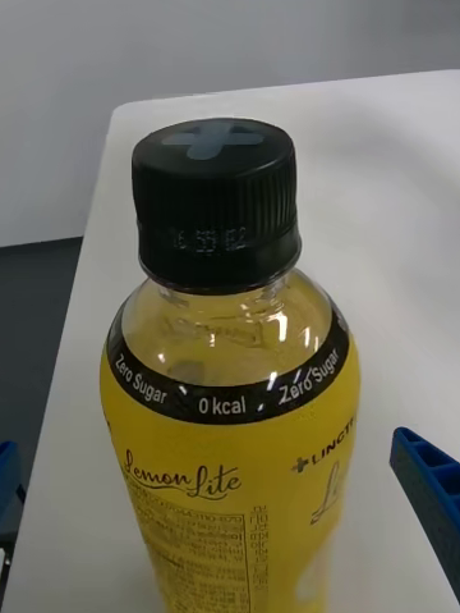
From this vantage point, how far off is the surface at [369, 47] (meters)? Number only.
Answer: 1.58
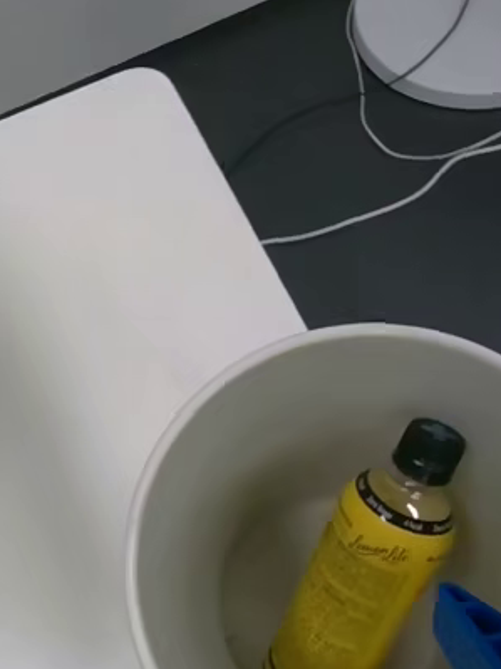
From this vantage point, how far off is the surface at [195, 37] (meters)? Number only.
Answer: 1.81
